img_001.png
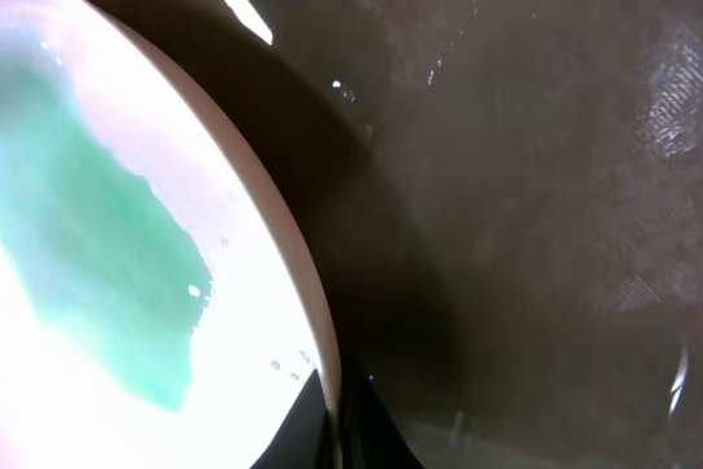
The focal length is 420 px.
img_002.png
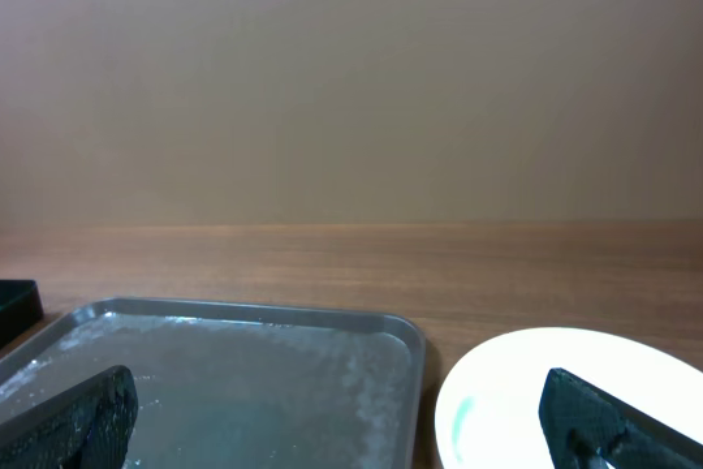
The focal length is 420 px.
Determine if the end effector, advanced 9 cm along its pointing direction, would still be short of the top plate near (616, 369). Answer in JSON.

{"estimate": true}

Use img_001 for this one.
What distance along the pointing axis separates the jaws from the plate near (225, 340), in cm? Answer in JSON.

{"estimate_cm": 1.8}

